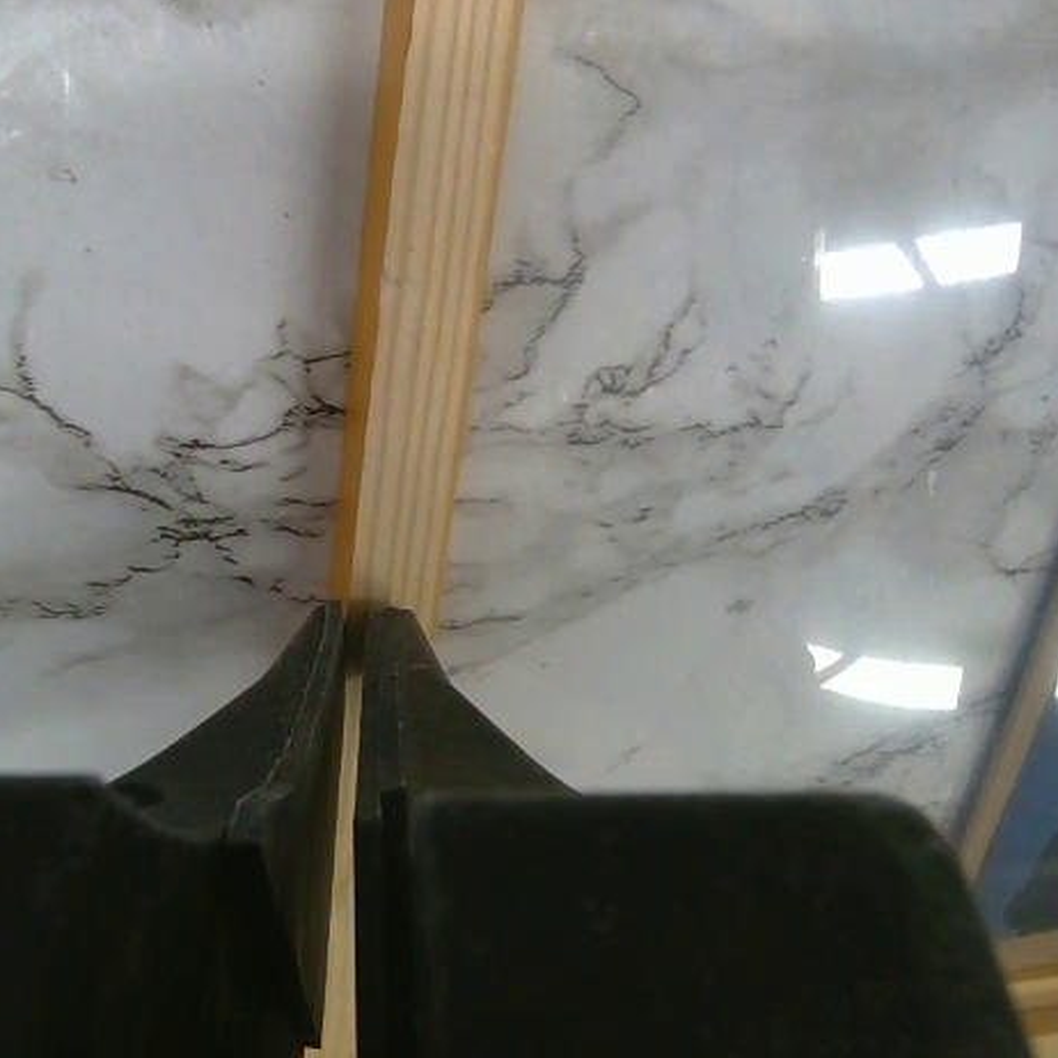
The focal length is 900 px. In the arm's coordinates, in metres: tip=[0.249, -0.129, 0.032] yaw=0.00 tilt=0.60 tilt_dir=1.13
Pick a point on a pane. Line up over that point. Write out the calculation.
Pane: at (1056, 873)
Spot straight below the gripper: (345, 595)
Error right in the image ≈ 0.212 m
Error up in the image ≈ -0.119 m
Image right, in the arm's axes = (cos(yaw), sin(yaw)) = (cos(0.00), sin(0.00)) = (1.000, 0.000)
Image up, in the arm's axes = (-sin(yaw), cos(yaw)) = (0.000, 1.000)
Move = error right · image right + error up · image up = 0.212 · (1.000, 0.000) + (-0.119) · (0.000, 1.000) = (0.212, -0.119) m
New position = tip + move = (0.249, -0.129) + (0.212, -0.119) = (0.461, -0.248) m
Length of the move = √(0.212² + (-0.119)²) = 0.243 m
Already lined up (within 0.02 m)? 0.243 ≥ 0.02, so no
